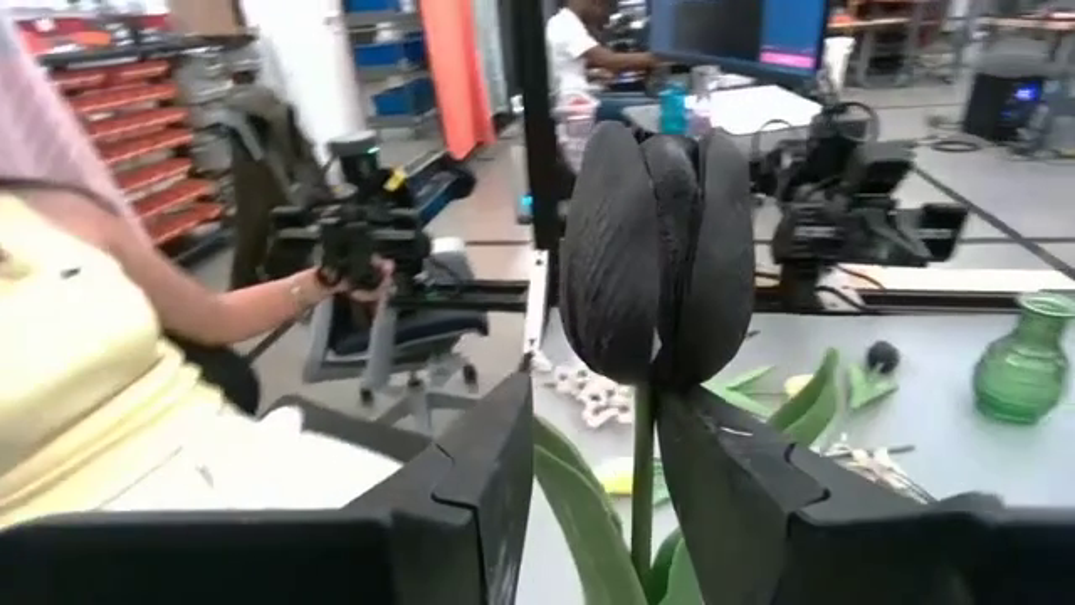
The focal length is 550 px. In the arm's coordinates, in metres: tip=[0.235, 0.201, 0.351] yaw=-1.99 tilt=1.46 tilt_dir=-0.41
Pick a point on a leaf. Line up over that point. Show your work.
Leaf: at (576, 501)
Where the gripper would land: (597, 396)
Gap right in the picture: about -0.007 m
Gap up in the picture: about 0.000 m
Picture right, in the arm's axes = (cos(yaw), sin(yaw)) = (cos(-1.99), sin(-1.99)) = (-0.407, -0.913)
Picture up, in the arm's axes = (-sin(yaw), cos(yaw)) = (0.913, -0.407)
Move = gap right * picture right + gap up * picture up = -0.007 * (-0.407, -0.913) + 0.000 * (0.913, -0.407) = (0.003, 0.006) m
Target = tip + move = (0.235, 0.201) + (0.003, 0.006) = (0.238, 0.207) m
Length of the move = sqrt(0.003^2 + 0.006^2) = 0.007 m
Lined up already (within 0.02 m)? 0.007 < 0.02, so yes
